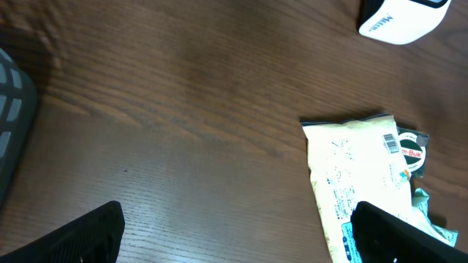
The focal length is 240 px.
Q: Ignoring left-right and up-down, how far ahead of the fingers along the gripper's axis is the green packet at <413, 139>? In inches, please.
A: 8.8 inches
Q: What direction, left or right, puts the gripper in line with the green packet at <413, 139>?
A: right
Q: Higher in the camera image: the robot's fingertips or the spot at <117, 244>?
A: the robot's fingertips
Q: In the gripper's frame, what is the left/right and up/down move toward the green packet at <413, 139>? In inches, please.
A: right by 9.9 inches / down by 3.3 inches
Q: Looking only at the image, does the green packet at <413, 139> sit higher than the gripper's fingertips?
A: yes
